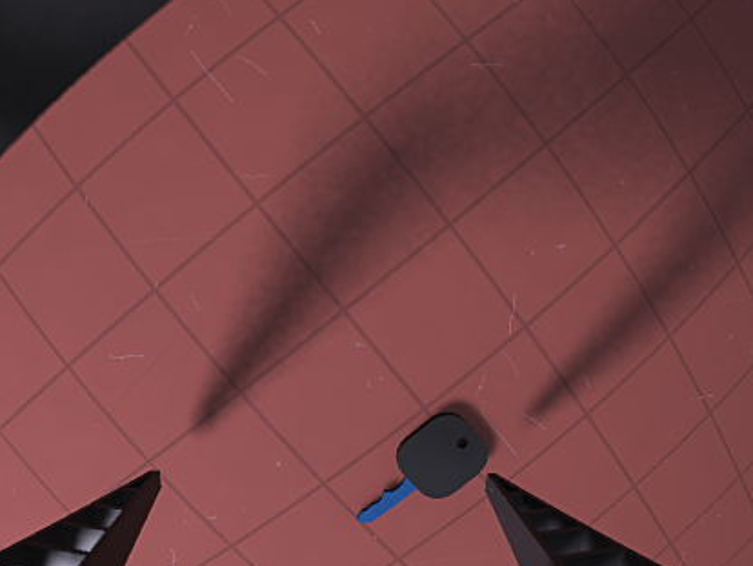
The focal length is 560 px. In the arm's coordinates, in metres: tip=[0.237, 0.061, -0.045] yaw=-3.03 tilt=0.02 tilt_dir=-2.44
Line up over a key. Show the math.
Key: pixel (433, 463)
Going straight down, the gripper lands at: (322, 468)
Error right in the image ≈ 0.038 m
Error up in the image ≈ 0.003 m
Image right, in the arm's axes = (cos(yaw), sin(yaw)) = (cos(-3.03), sin(-3.03)) = (-0.994, -0.111)
Image up, in the arm's axes = (-sin(yaw), cos(yaw)) = (0.111, -0.994)
Move = error right × image right + error up × image up = 0.038 × (-0.994, -0.111) + 0.003 × (0.111, -0.994) = (-0.037, -0.007) m
Target = tip + move = (0.237, 0.061) + (-0.037, -0.007) = (0.200, 0.054) m
Length of the move = √((-0.037)² + (-0.007)²) = 0.038 m
Lined up before the move (within 0.02 m)? 0.038 ≥ 0.02, so no
